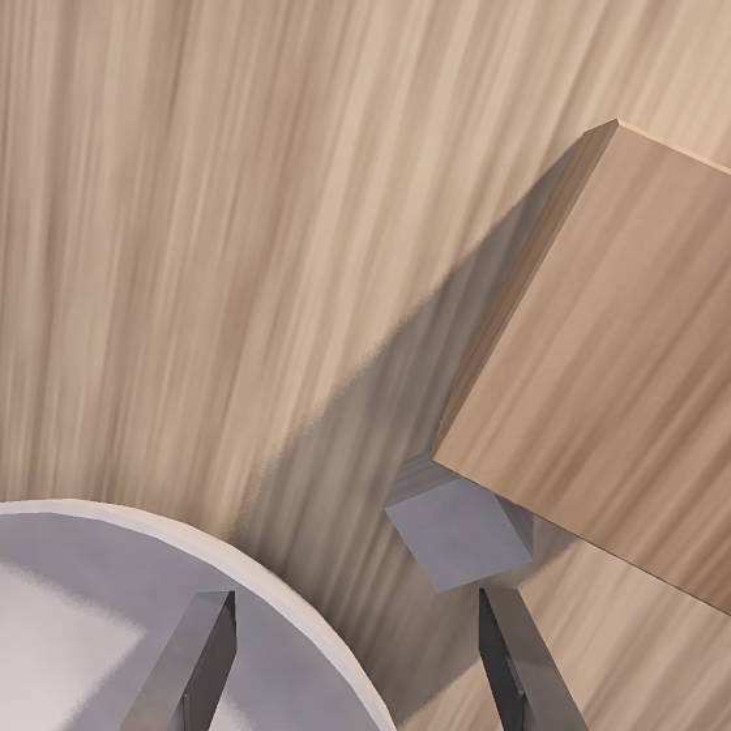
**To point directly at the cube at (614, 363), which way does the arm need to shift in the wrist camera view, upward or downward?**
Up.

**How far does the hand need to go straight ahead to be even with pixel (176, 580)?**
About 2.6 cm.

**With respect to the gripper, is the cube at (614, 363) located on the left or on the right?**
Right.

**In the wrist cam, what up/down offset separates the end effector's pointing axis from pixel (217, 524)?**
Up by 1.6 cm.

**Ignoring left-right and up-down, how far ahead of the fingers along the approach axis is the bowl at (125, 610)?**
About 3.4 cm.

